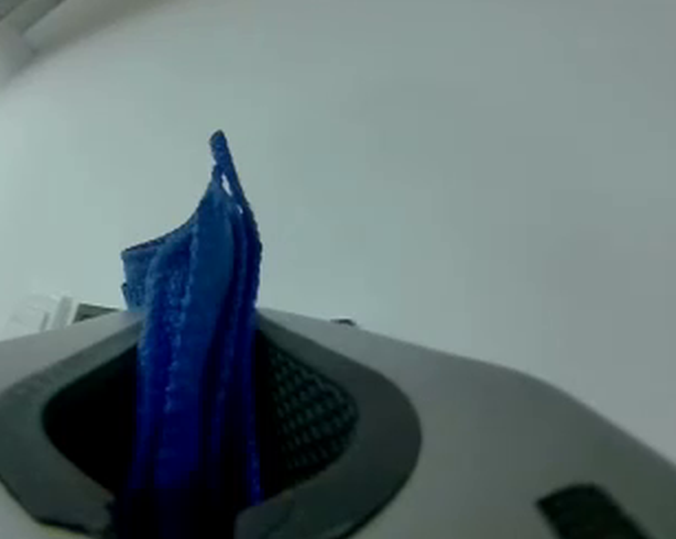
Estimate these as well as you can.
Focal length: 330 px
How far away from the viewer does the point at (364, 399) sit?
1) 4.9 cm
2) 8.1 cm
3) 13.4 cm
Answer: 2
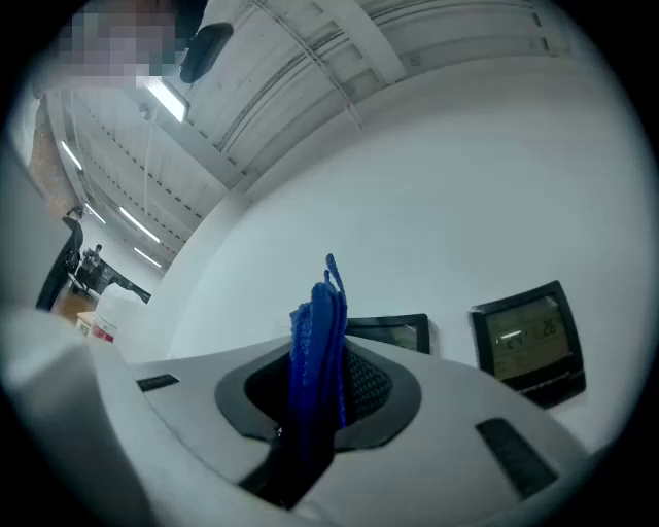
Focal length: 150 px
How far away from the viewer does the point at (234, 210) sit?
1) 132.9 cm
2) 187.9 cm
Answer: 1
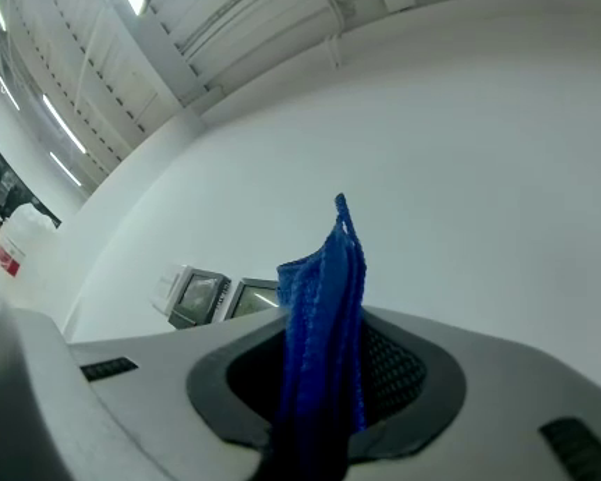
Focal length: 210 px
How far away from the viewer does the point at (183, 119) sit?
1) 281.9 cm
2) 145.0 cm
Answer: 2
